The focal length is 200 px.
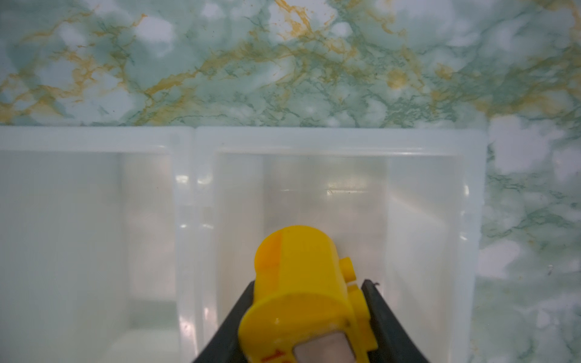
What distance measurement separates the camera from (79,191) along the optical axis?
138mm

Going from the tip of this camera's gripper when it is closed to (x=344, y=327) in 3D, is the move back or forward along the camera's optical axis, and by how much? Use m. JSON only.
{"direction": "back", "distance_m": 0.033}

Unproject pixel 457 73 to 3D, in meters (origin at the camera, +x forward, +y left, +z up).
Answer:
(0.152, -0.112, 0.072)

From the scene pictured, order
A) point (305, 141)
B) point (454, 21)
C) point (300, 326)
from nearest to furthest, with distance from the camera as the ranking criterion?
point (300, 326) → point (305, 141) → point (454, 21)

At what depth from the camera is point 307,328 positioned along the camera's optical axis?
0.061 m

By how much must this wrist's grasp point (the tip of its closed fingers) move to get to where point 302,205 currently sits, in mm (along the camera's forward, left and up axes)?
(70, 2, 29)

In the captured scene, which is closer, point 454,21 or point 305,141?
point 305,141

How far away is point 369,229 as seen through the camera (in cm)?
16.4

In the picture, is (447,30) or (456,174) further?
(447,30)

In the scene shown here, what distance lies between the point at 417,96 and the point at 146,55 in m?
0.215

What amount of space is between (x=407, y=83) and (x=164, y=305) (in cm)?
26.5

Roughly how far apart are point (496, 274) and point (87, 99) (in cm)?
35.7

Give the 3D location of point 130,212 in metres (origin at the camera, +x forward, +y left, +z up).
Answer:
(0.170, 0.148, -0.029)

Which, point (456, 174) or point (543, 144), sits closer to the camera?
point (456, 174)

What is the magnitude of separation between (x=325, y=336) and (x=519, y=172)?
0.620 feet

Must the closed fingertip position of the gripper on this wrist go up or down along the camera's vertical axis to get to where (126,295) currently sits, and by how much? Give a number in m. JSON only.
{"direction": "down", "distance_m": 0.044}

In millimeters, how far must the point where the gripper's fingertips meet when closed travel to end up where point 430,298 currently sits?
65

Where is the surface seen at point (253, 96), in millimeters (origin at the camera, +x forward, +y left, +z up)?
(161, 42, 59)

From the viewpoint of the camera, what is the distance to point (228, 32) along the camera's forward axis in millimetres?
158

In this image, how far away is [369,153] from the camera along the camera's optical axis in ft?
0.277

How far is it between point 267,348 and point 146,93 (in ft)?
0.631

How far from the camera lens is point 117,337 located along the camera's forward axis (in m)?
0.166

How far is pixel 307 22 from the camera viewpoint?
155mm

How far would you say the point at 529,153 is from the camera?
15.4 centimetres

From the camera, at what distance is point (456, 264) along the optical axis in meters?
0.088

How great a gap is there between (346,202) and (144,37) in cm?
20.3

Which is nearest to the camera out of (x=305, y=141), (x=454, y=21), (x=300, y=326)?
(x=300, y=326)
